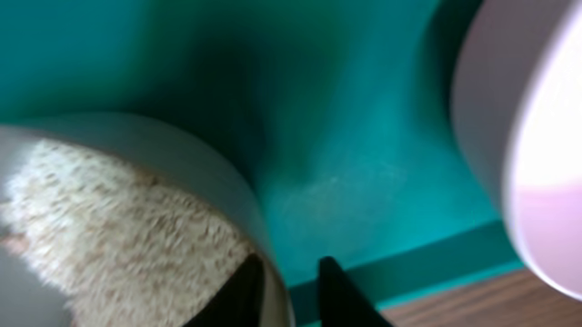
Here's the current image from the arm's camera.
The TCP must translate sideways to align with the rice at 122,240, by 2.5 inches to the left.
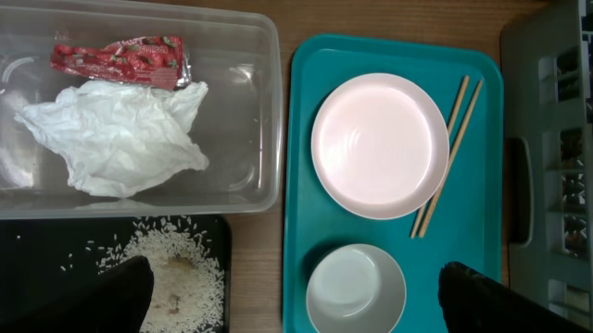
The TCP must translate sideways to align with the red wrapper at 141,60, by 6.6 inches to the left.
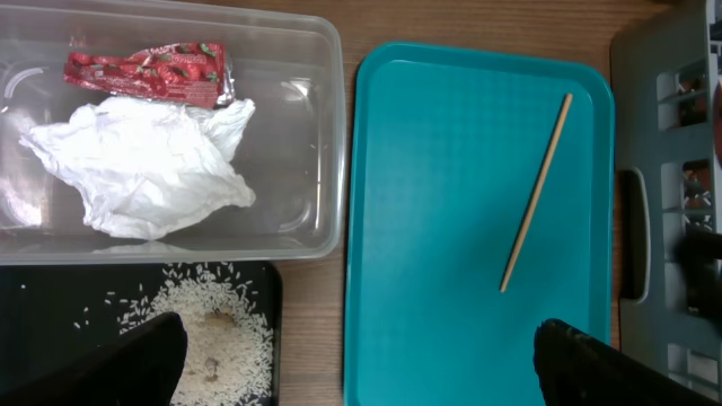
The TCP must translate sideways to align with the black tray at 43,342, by 11.5 inches to the left.
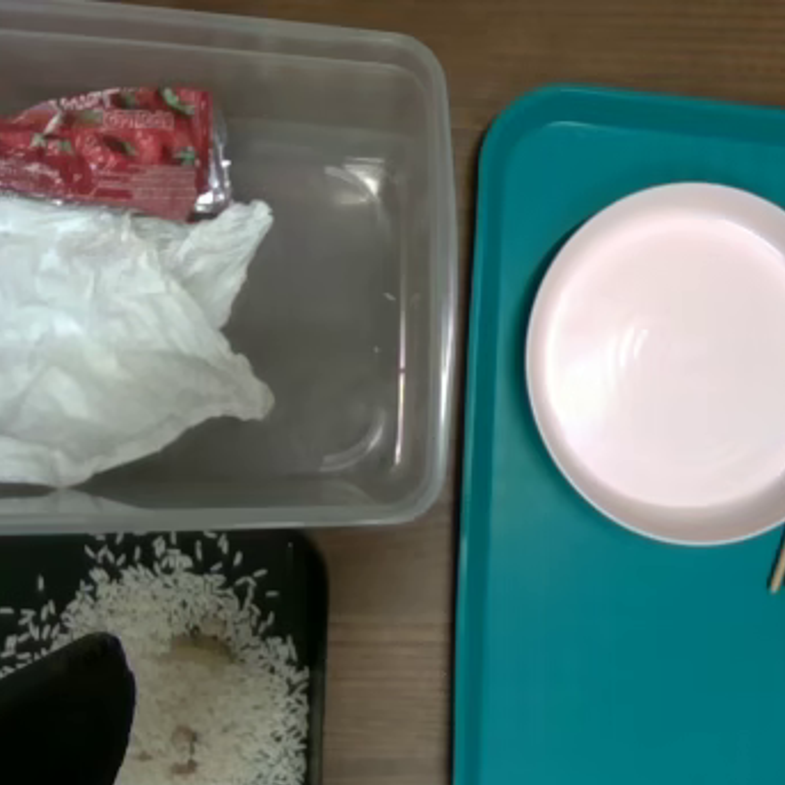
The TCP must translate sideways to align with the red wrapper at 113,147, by 6.4 inches to the left.
